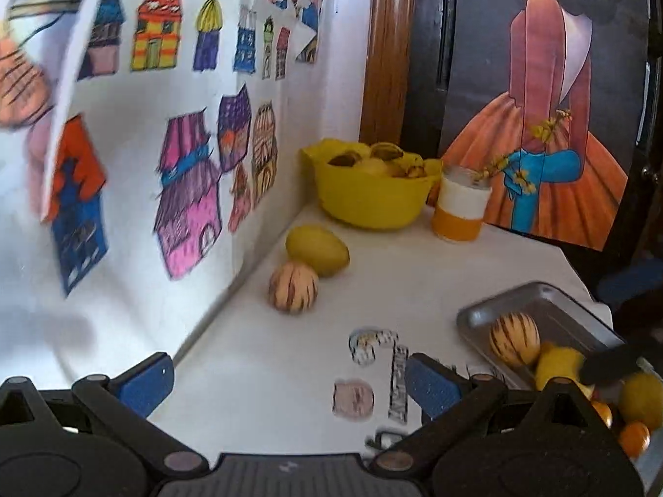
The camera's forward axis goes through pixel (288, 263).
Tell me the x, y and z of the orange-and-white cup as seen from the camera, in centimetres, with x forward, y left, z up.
(49.5, -25.6, 8.8)
